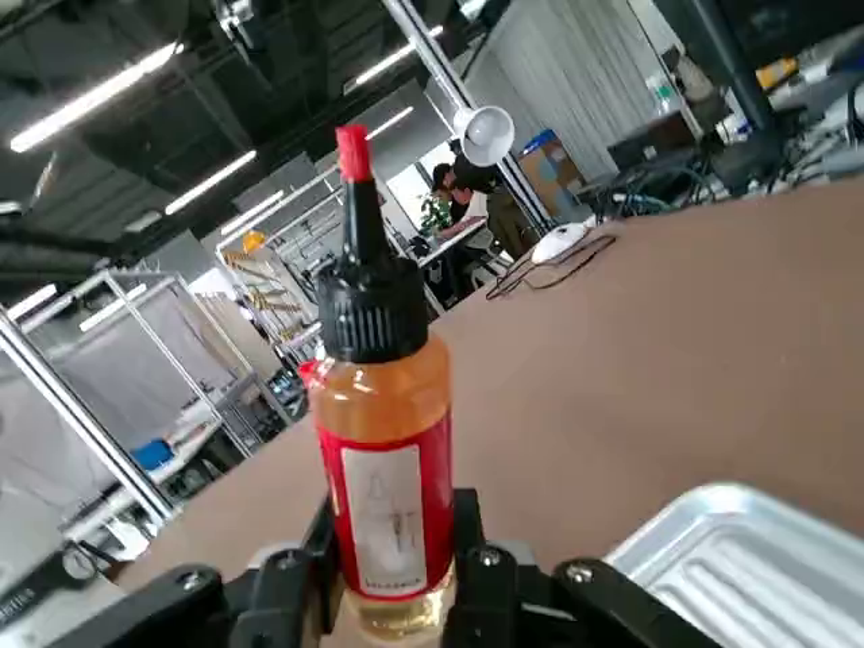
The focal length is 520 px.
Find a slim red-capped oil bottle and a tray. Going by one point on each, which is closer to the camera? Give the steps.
Slim red-capped oil bottle: pixel (380, 390), depth ≈ 10.3 cm
Tray: pixel (758, 573), depth ≈ 23.0 cm
Depths: 10.3 < 23.0
Closer to the camera: slim red-capped oil bottle
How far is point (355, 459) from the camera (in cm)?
10.9
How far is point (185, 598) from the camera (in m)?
0.10
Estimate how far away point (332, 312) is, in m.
0.10
